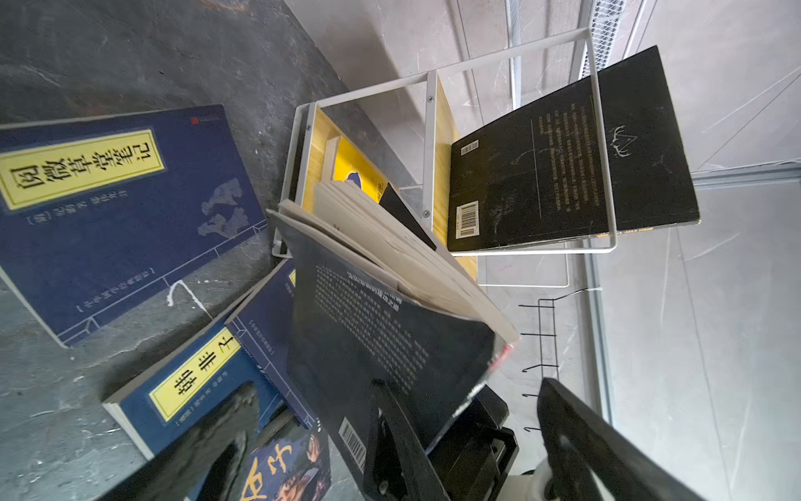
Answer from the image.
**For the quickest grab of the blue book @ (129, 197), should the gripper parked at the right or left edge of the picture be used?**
left

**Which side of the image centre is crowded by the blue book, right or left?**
left

